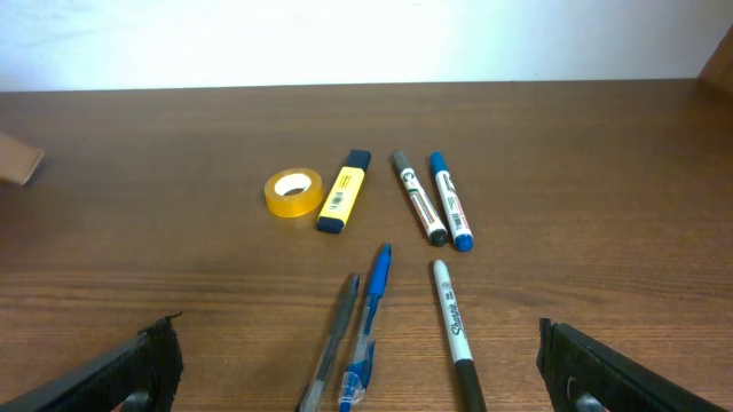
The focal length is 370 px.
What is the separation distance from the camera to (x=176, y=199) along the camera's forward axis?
1.235 ft

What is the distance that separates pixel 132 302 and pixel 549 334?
295mm

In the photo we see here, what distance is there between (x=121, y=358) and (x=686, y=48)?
79.5 cm

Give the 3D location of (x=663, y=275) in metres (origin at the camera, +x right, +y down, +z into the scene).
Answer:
(0.242, 0.057, 0.296)

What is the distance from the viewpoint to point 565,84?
1.938 ft

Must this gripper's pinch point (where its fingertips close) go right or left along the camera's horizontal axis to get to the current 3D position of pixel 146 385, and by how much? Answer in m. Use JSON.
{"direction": "left", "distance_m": 0.047}

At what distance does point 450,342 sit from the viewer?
9.61 inches

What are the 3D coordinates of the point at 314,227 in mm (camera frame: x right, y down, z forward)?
(-45, 21, 344)

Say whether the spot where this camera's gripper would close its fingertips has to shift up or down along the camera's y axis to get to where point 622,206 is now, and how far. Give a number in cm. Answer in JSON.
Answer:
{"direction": "up", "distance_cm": 3.3}

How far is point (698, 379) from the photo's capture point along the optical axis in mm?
233

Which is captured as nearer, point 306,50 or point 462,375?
point 462,375

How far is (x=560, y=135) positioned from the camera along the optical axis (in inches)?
18.38

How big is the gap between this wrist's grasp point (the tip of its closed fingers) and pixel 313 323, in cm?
18.3

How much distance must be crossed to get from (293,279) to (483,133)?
12.25 inches

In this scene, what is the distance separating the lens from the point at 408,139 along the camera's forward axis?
464 millimetres

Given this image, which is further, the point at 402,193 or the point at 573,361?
the point at 402,193

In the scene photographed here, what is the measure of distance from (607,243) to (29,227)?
0.531m

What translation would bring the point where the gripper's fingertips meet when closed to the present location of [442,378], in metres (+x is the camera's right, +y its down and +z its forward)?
(0.051, 0.076, 0.141)

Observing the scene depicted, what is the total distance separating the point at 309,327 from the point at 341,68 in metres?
0.441

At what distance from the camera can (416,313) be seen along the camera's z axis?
10.73 inches

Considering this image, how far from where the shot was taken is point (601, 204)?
36.4 cm

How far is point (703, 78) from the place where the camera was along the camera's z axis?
596mm

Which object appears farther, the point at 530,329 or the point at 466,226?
the point at 466,226

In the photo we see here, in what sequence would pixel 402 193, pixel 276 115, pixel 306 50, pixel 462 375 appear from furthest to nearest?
pixel 306 50
pixel 276 115
pixel 402 193
pixel 462 375

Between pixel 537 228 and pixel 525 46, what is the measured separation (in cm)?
36.1

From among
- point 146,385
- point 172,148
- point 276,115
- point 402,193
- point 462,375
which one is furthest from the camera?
point 276,115

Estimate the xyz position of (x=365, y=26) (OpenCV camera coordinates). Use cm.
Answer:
(0.4, -26.3, 54.7)
